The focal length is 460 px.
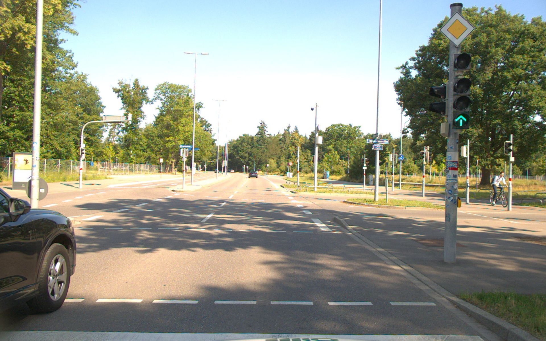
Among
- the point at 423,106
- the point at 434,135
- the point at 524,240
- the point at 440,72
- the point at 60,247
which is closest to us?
the point at 60,247

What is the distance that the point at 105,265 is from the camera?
288 inches

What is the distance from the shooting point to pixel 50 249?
4.83 meters

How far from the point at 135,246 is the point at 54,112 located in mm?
49358

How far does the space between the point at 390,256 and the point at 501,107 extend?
4520 centimetres

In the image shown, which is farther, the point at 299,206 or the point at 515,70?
the point at 515,70

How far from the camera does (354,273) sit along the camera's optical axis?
22.8 feet

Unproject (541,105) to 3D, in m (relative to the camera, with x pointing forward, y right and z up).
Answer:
(45.15, 25.97, 5.81)

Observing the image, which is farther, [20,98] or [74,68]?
[74,68]

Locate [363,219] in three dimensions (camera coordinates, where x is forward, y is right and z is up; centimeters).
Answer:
(1428, 266, -153)

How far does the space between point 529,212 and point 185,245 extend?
17542mm

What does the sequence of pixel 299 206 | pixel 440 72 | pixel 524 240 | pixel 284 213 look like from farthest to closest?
pixel 440 72, pixel 299 206, pixel 284 213, pixel 524 240

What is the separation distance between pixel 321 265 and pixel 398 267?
4.06ft

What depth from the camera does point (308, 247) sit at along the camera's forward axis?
30.6 ft

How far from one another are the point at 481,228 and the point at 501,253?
4.24 metres

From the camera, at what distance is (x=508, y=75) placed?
1771 inches

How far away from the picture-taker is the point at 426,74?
5260cm

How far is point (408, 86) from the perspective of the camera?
2123 inches

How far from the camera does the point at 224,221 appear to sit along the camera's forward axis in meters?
13.7

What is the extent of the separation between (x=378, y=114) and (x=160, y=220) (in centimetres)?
1356

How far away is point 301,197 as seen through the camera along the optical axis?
89.3 feet

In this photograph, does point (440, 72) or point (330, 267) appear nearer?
point (330, 267)

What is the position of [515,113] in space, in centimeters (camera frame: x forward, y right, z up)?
(4605, 2391, 517)
